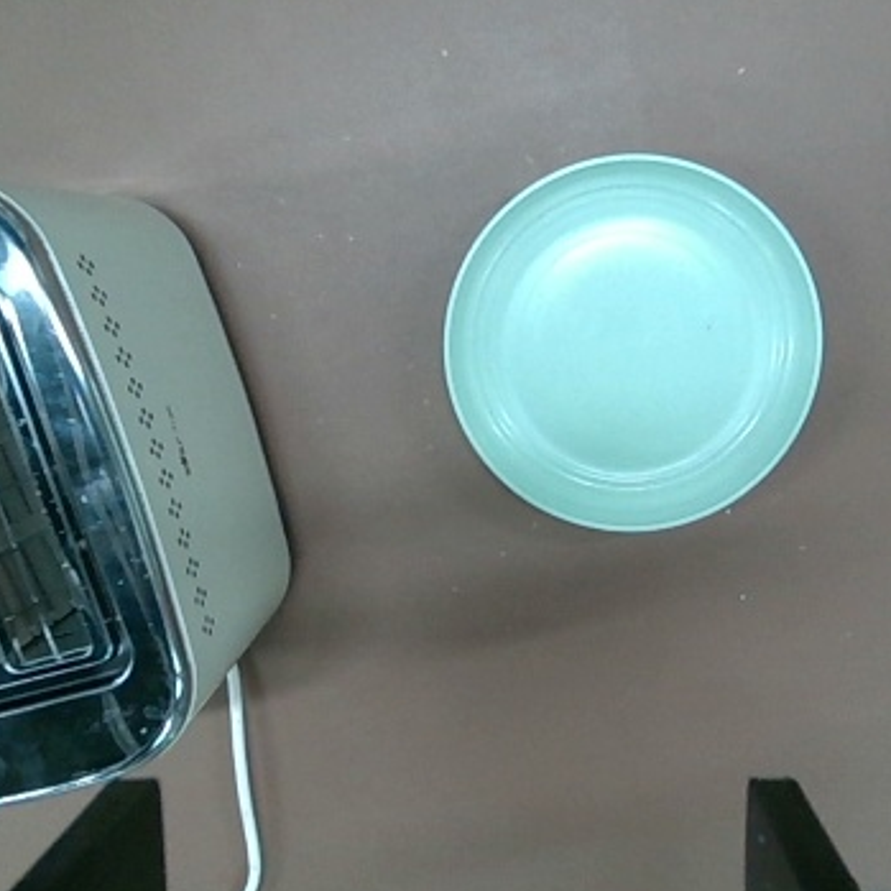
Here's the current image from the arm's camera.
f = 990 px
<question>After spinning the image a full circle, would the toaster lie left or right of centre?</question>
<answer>left</answer>
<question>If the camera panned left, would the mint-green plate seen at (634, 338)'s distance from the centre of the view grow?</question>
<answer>yes</answer>
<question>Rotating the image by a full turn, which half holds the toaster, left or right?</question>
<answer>left</answer>
